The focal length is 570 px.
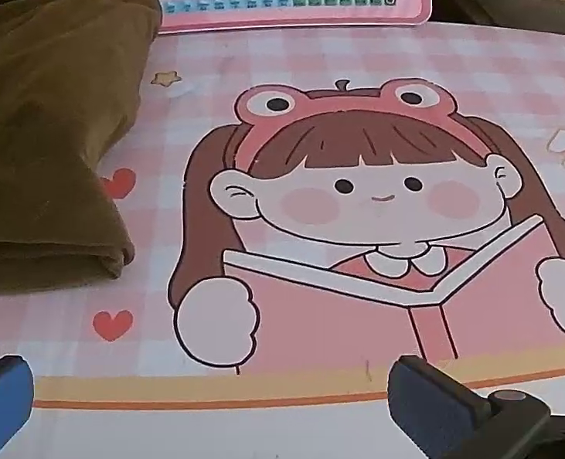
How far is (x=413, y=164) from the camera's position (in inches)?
12.32

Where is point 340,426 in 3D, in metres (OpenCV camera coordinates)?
(0.022, 0.071, 0.202)

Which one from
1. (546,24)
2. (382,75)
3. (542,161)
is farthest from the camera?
(546,24)

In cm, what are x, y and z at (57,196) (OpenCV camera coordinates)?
(-9.2, -1.4, 22.5)

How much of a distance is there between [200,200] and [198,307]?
0.224 ft

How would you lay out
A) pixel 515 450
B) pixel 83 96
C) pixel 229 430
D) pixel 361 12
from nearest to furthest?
1. pixel 515 450
2. pixel 229 430
3. pixel 83 96
4. pixel 361 12

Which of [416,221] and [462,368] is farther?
[416,221]

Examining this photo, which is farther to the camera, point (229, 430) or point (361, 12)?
point (361, 12)

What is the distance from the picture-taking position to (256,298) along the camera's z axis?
244 millimetres

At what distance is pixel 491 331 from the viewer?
0.233m

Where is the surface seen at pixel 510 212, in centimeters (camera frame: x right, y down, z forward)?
(12.1, -0.8, 28.7)

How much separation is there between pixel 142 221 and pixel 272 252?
6.6 cm

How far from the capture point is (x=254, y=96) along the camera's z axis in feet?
1.183

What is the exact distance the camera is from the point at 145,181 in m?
0.297

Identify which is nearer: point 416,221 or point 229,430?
point 229,430

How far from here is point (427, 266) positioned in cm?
25.9

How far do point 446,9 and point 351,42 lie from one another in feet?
0.463

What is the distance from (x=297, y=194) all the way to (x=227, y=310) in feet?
0.265

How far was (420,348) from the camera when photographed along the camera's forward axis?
0.227 metres

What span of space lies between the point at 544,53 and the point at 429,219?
0.249 m

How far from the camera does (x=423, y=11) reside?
1.441ft

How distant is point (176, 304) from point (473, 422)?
16.7 centimetres

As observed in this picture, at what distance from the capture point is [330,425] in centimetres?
20.2
